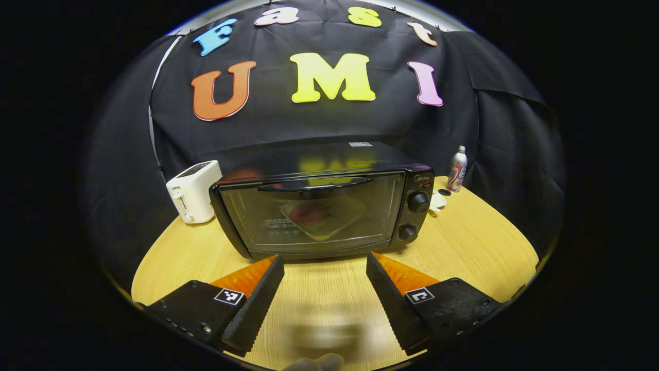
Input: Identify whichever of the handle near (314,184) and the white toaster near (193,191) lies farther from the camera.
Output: The white toaster.
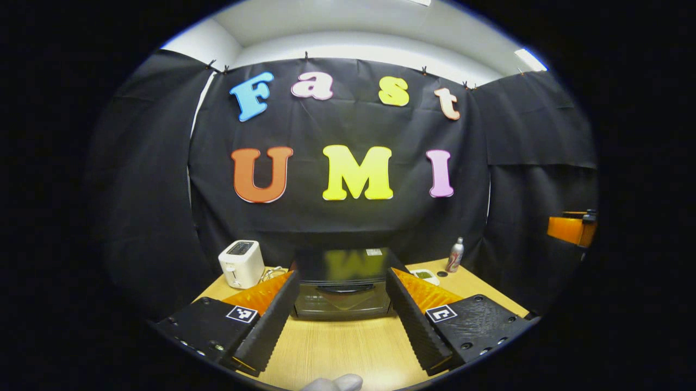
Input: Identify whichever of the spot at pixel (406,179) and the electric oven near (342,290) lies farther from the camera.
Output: The spot at pixel (406,179).
